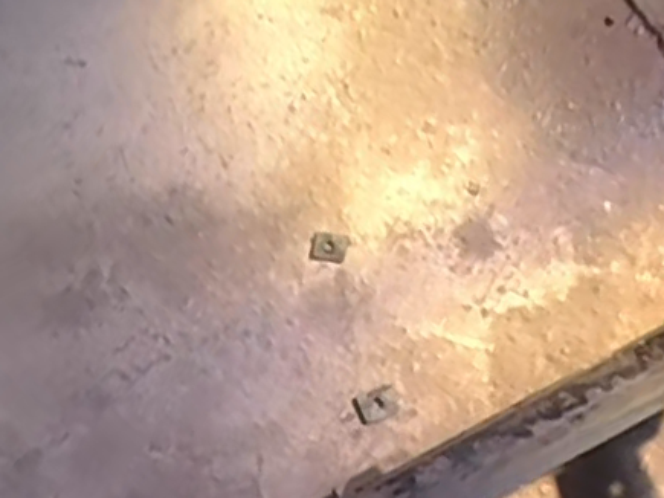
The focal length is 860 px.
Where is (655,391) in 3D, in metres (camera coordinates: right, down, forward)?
(0.271, 0.119, 0.724)

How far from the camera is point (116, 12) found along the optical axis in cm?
109.2

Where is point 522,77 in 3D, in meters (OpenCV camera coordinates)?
(0.221, -0.199, 1.002)

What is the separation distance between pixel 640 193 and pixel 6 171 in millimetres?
711

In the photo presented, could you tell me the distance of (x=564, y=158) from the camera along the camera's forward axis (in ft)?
3.111

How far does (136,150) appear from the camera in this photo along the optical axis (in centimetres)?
100.0

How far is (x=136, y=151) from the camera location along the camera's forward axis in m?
0.999

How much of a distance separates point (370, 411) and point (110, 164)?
41.7 centimetres

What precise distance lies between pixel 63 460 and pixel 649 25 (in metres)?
0.804

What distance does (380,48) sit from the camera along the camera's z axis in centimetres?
103.9

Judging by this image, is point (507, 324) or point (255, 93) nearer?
point (507, 324)

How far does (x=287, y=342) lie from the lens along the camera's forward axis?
878mm

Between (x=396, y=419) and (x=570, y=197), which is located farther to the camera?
(x=570, y=197)

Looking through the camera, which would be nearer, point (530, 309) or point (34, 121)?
point (530, 309)

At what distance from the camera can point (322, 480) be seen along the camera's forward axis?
2.660 ft

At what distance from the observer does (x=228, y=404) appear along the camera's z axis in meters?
0.853

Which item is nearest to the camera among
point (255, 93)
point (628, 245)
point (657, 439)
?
point (657, 439)

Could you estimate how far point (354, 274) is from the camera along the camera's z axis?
2.966 feet

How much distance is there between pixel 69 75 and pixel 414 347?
54.5 centimetres

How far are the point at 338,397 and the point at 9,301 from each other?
1.219 feet

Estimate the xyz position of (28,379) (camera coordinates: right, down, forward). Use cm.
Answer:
(-31.3, 13.4, 89.0)

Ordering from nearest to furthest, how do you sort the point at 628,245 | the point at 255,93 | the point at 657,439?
the point at 657,439 < the point at 628,245 < the point at 255,93

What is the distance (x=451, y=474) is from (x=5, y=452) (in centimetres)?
44.4
